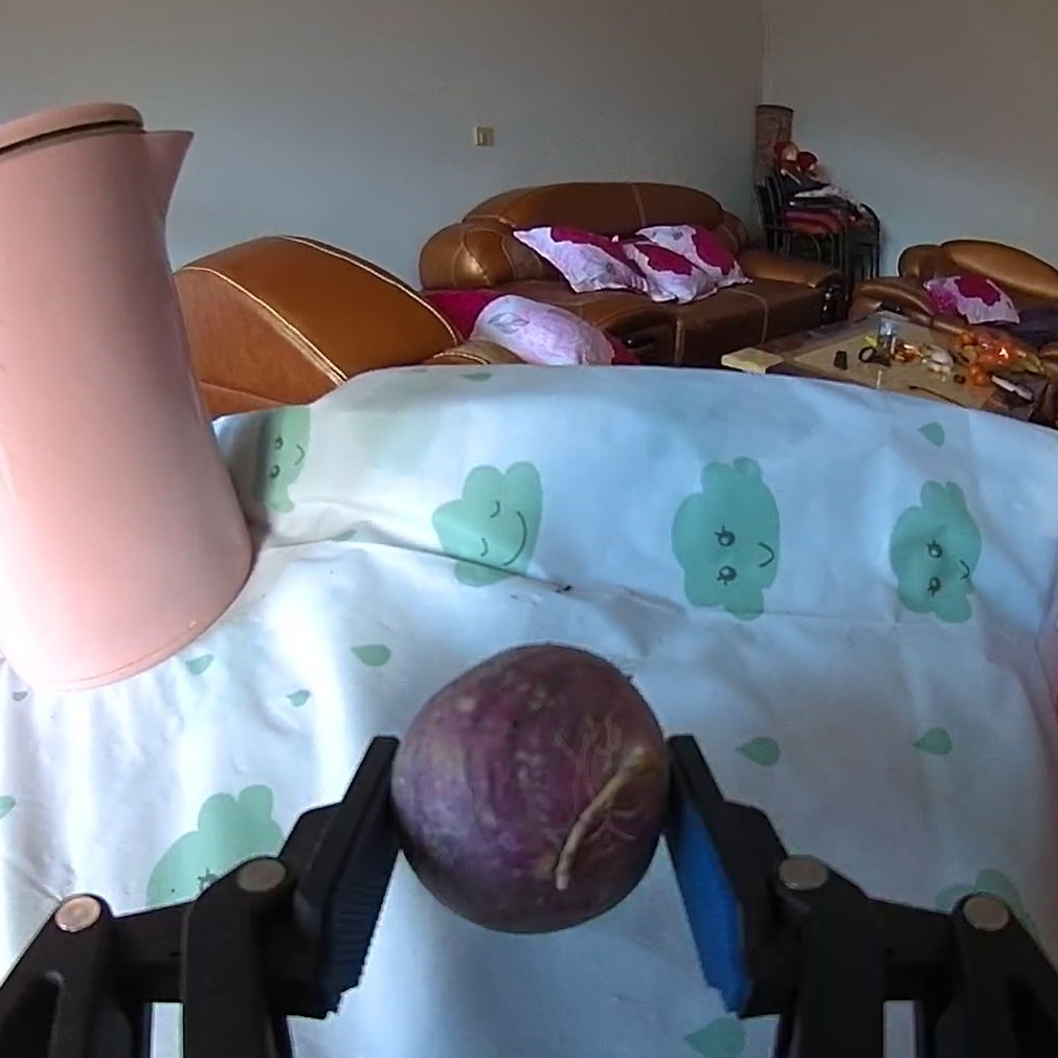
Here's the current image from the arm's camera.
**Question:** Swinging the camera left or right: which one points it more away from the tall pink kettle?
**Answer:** Right

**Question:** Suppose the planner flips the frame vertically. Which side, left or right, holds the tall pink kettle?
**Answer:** Left

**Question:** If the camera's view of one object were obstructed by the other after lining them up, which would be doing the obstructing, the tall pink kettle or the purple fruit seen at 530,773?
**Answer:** The purple fruit

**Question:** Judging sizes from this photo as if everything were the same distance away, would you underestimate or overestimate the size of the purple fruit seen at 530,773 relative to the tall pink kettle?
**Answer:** Overestimate

